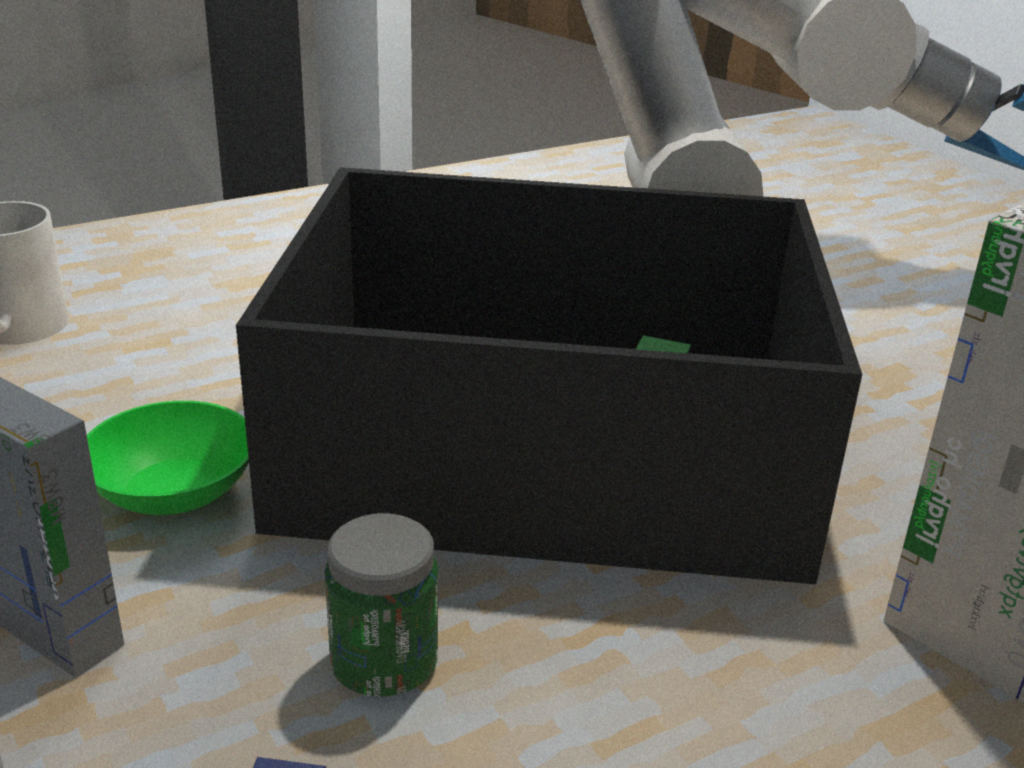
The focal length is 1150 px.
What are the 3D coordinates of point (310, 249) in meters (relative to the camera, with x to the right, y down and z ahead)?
(-0.155, -0.103, 0.886)

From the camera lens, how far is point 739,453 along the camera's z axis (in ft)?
2.485

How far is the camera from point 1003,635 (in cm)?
70.8

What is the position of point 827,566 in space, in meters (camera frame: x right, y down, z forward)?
(0.225, 0.130, 0.823)

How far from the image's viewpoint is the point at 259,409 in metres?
0.777

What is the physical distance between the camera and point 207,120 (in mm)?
3802

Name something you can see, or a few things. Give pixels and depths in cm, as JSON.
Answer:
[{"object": "jar", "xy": [382, 604], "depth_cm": 65.8}]

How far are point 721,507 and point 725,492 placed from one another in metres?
0.013

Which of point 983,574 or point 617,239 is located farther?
point 617,239

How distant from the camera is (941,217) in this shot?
4.632ft

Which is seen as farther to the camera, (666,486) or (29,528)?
(666,486)

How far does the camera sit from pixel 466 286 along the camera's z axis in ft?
3.409

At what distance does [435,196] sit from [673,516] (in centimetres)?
37.3

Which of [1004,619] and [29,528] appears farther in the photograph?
[1004,619]

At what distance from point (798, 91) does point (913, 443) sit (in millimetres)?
3535

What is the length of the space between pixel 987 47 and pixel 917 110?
54.1cm

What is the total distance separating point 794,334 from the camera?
919mm

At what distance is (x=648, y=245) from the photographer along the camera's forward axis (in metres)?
1.002
